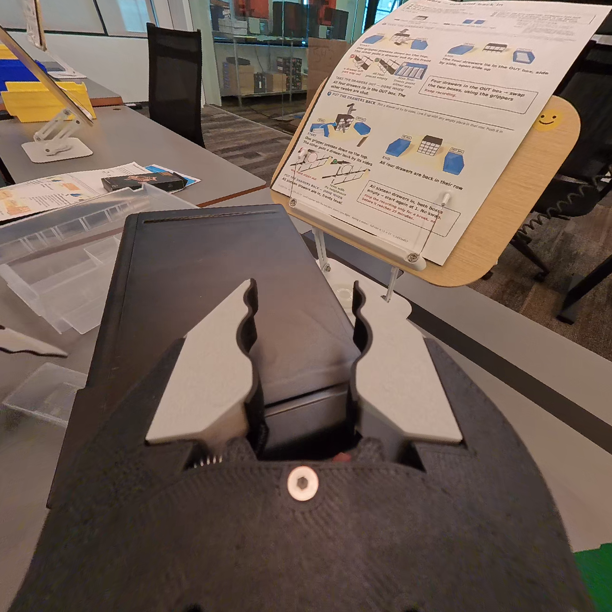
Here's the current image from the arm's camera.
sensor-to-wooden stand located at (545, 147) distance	0.28 m.
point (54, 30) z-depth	3.14 m.
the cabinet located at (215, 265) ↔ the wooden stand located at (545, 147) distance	0.37 m.
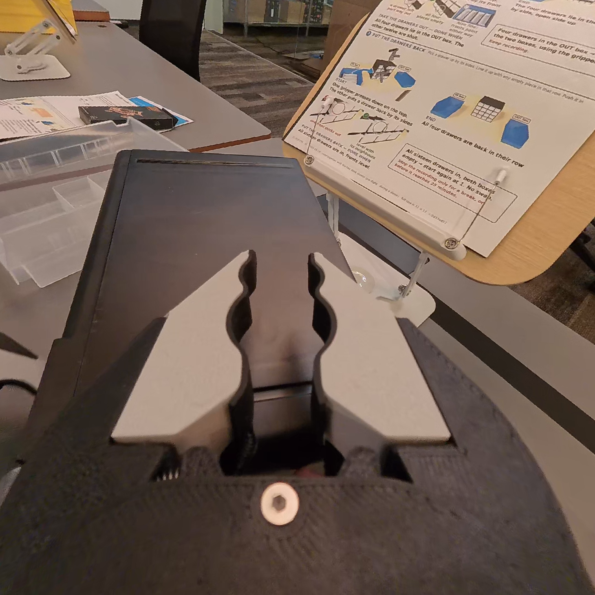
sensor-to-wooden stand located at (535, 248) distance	0.30 m.
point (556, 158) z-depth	0.30 m.
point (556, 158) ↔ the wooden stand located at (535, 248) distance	0.09 m.
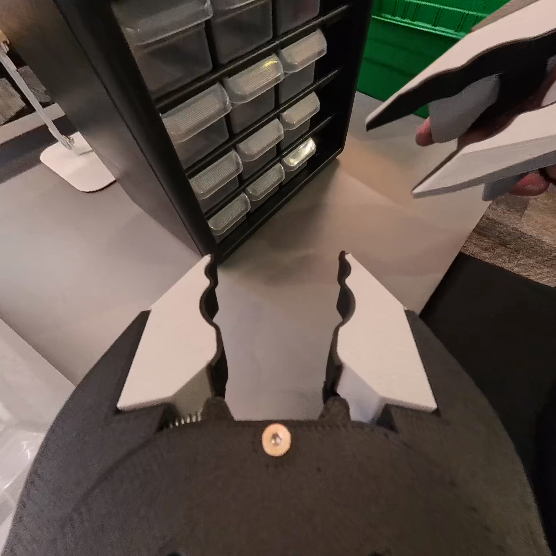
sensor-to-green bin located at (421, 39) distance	0.33 m.
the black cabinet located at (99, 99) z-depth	0.13 m.
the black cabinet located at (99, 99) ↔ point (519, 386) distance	0.37 m.
